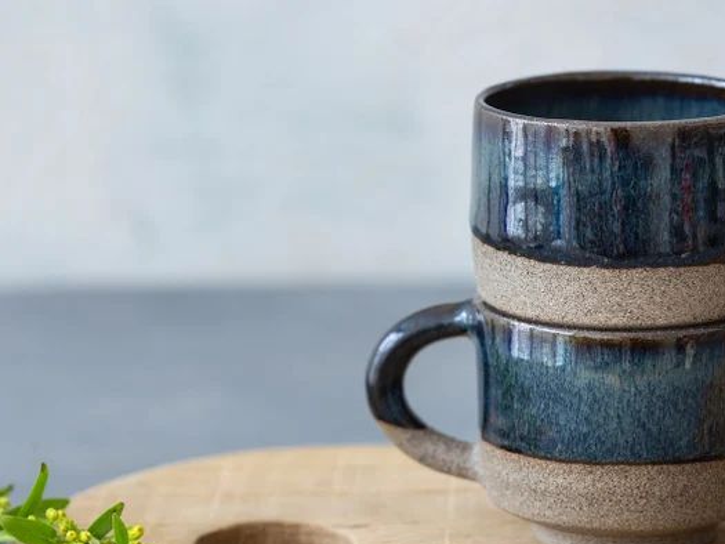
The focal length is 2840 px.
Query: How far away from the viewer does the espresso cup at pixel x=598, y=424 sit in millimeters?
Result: 696 millimeters
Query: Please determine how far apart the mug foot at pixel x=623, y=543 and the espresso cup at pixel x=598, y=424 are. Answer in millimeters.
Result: 36 millimeters
